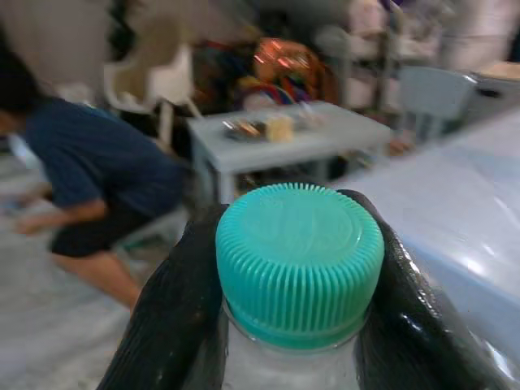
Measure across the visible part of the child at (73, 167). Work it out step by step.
Actual size ≈ 39.2 cm
Endpoints: (33, 233), (107, 114)
Size in pixels = √((107 - 33)² + (233 - 114)²) = 140 px
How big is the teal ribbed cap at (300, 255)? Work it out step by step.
Actual size ≈ 3.5 cm
Endpoints: (300, 184), (300, 348)
Size in pixels = 348 - 184 = 164 px
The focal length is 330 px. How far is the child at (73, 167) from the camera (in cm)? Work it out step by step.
Depth = focal length · actual size / size in pixels = 330 · 39.2 / 140 = 92.4 cm
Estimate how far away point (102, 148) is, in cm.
86.9
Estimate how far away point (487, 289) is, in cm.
18.6
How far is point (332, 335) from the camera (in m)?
0.06
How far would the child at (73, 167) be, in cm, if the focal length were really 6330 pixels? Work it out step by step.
Depth = focal length · actual size / size in pixels = 6330 · 39.2 / 140 = 1772.4 cm
